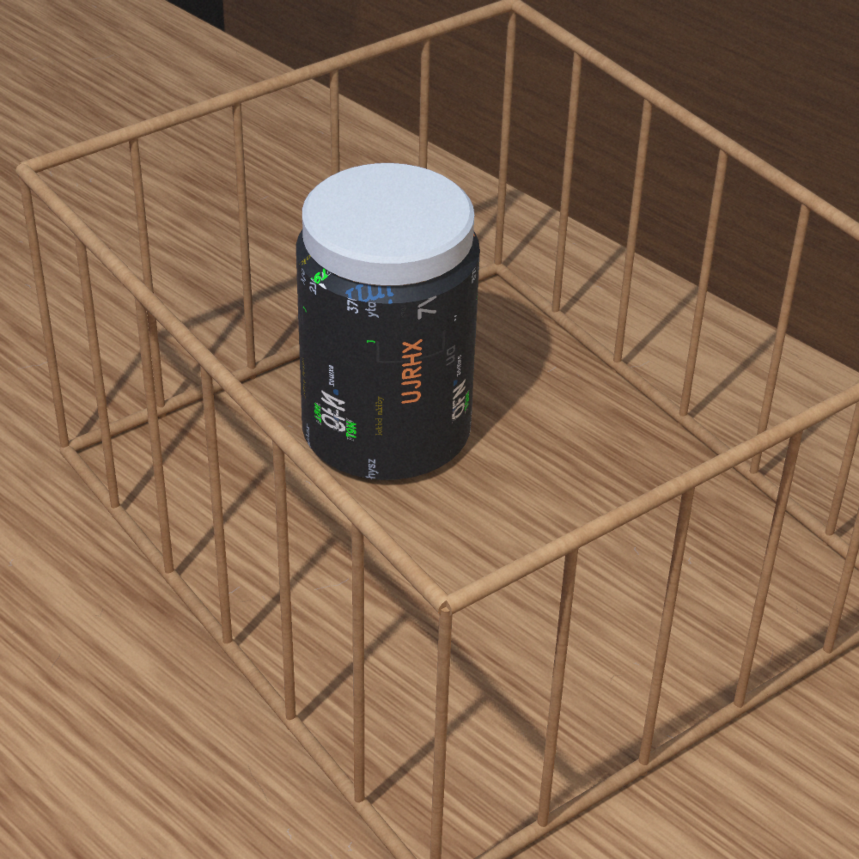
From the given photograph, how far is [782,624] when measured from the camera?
0.742 meters

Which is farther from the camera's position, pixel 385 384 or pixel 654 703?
pixel 385 384

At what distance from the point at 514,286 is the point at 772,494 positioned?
18.8 cm

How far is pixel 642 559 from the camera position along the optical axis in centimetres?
76.8

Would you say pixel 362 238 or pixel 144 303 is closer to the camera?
pixel 144 303

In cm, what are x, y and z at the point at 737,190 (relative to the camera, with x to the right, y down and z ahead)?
(44.9, -34.9, 258.7)

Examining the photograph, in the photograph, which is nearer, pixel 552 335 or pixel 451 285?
pixel 451 285

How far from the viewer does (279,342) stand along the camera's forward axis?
874 millimetres

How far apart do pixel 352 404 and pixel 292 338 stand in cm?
12.0

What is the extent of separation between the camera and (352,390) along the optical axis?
762 mm

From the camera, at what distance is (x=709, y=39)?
9.565 feet

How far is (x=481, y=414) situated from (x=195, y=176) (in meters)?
0.249

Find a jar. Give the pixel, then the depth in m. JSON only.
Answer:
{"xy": [386, 319], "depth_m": 0.733}

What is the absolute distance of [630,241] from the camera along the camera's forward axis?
2.658 ft

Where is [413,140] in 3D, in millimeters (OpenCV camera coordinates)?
(-9, -165, 1013)

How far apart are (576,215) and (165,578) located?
1.849 metres

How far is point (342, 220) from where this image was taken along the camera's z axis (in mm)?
736

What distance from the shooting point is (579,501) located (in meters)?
0.794
